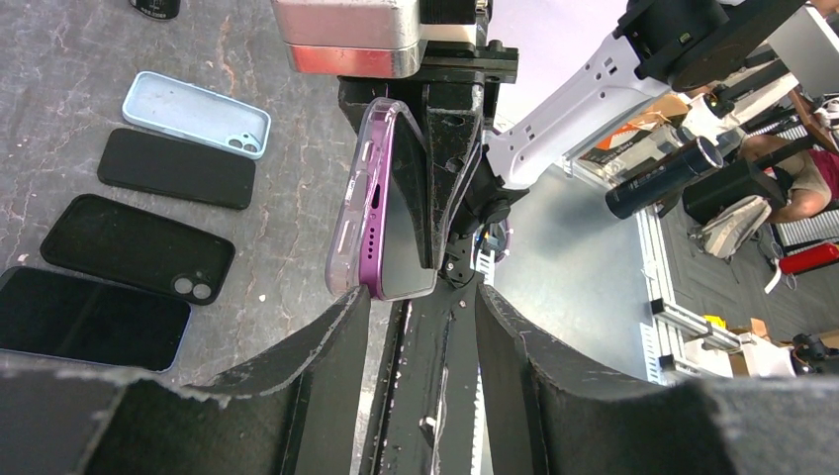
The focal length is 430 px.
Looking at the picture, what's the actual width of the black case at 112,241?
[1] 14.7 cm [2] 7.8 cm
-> [2]
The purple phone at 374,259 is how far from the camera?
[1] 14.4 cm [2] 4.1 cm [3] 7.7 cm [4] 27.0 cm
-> [1]
